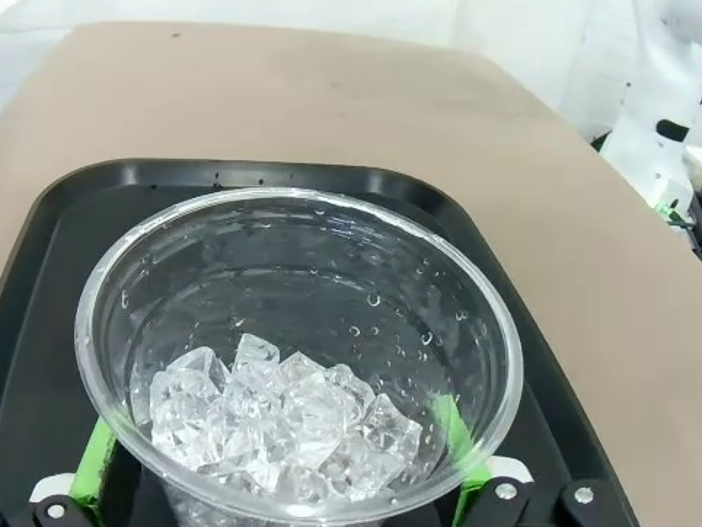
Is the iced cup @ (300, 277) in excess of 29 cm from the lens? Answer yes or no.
No.
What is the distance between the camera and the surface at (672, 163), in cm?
65.6 cm.
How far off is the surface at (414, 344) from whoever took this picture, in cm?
14.1 cm.
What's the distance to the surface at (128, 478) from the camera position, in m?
0.112 m.
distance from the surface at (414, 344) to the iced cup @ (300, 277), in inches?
1.5 in.
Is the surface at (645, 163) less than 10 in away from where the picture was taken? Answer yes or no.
No.
